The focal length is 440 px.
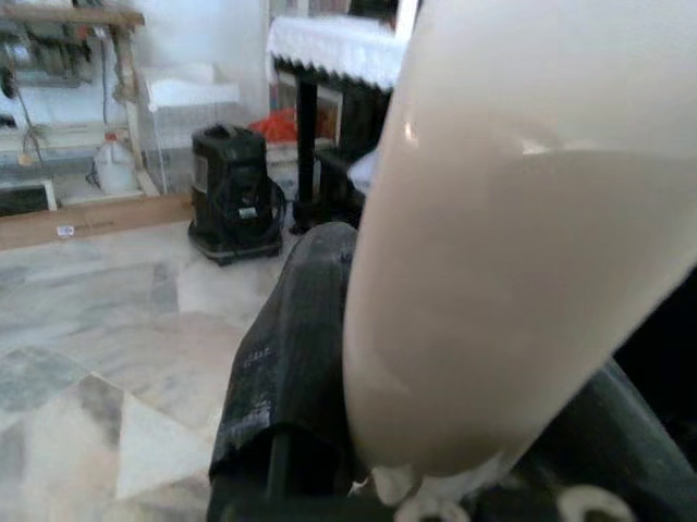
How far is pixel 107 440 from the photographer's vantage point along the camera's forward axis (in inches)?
34.92

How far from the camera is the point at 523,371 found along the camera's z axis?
75 millimetres

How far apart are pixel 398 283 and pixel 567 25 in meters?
0.043

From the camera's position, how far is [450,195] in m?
0.065

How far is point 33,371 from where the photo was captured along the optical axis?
3.319 feet

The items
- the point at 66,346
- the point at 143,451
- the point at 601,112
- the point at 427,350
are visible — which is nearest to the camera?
the point at 601,112

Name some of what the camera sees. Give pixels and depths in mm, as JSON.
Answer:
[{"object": "cream dustpan handle", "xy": [512, 273], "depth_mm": 66}]

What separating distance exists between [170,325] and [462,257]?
1.230 metres

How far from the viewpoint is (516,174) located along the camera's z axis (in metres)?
0.060

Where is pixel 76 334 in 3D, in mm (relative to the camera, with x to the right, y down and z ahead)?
(-697, 202, 1122)

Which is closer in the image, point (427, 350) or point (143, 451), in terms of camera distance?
point (427, 350)

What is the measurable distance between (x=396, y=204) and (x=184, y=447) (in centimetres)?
97.2

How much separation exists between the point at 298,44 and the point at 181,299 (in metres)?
0.814

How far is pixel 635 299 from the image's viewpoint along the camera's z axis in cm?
6.7

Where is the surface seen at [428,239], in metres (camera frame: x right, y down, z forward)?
(0.012, -0.002, 0.069)

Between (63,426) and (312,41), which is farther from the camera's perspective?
(312,41)

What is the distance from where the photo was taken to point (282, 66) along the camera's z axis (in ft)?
4.462

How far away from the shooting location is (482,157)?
6.2 centimetres
